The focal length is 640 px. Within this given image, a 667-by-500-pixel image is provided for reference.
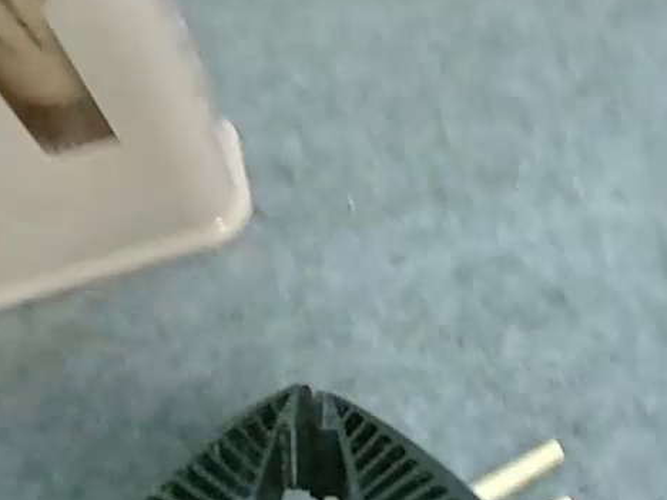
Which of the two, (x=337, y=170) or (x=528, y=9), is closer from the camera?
(x=337, y=170)

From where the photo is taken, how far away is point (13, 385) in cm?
21.7

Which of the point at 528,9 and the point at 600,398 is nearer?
the point at 600,398

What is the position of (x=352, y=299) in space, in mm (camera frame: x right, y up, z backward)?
(7, -17, -216)

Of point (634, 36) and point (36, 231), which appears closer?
point (36, 231)

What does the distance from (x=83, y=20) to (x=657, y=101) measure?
20.7 cm

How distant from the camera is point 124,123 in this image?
19.3 cm

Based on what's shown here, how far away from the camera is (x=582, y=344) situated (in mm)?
193

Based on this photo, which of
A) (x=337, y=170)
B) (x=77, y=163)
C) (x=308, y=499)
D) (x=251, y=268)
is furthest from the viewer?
(x=337, y=170)

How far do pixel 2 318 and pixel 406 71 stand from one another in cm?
18.9

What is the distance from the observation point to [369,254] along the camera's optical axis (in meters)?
0.226

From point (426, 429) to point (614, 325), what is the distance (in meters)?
0.067

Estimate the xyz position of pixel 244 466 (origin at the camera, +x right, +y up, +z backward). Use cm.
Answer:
(-1.4, -3.5, -10.3)

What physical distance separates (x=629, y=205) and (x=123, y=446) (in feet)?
0.607

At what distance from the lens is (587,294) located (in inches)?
8.00

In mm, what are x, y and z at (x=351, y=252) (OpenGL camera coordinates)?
(6, -1, -228)

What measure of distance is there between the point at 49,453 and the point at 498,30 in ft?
0.808

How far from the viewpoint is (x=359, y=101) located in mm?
277

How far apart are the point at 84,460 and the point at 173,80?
0.386 feet

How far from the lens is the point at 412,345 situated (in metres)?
0.201

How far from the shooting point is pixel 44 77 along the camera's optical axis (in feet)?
0.589

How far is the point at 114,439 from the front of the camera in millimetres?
199

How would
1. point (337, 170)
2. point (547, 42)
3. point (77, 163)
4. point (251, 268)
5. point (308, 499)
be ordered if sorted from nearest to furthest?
point (308, 499), point (77, 163), point (251, 268), point (337, 170), point (547, 42)
